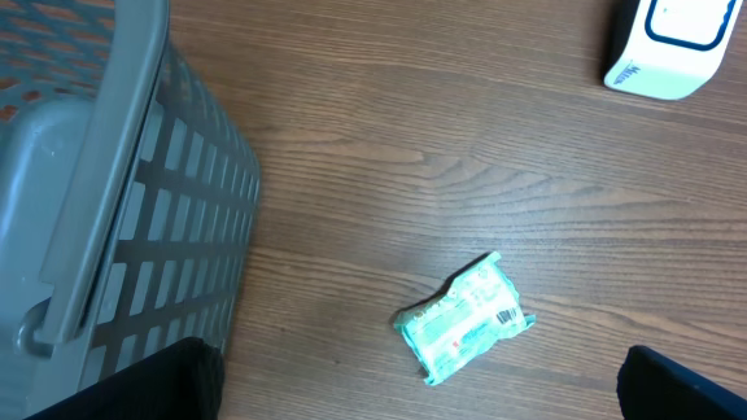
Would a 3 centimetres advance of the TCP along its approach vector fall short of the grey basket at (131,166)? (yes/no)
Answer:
yes
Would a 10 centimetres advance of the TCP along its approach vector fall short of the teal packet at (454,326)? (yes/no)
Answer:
yes
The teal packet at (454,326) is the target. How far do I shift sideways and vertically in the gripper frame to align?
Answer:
right by 0.033 metres and down by 0.187 metres
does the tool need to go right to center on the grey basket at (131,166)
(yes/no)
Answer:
no
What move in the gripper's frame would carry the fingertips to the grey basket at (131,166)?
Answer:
left by 0.098 metres, up by 0.024 metres and forward by 0.065 metres
